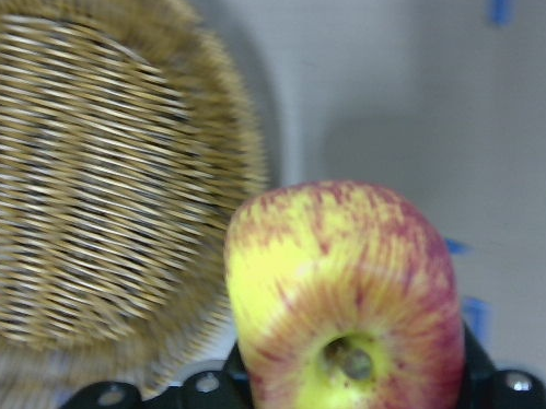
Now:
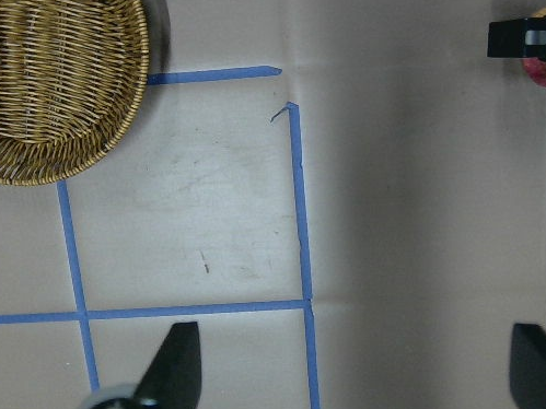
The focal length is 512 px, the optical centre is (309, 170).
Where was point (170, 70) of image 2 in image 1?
hidden
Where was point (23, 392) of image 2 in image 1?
out of view
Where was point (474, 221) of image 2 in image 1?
out of view
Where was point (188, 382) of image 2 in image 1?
on the gripper
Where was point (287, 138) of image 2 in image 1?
hidden
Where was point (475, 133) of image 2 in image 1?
out of view
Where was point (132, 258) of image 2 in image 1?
out of view
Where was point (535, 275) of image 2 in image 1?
out of view
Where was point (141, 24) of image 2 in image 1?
[248, 169]
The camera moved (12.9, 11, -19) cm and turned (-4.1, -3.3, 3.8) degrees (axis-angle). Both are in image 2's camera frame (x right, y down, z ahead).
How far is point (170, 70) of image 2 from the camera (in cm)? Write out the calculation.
Match in image 1: hidden, so can't triangulate
Estimated depth: about 47.5 cm
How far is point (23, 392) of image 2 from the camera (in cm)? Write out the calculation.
Match in image 1: out of view, so can't triangulate
Estimated depth: about 55.4 cm
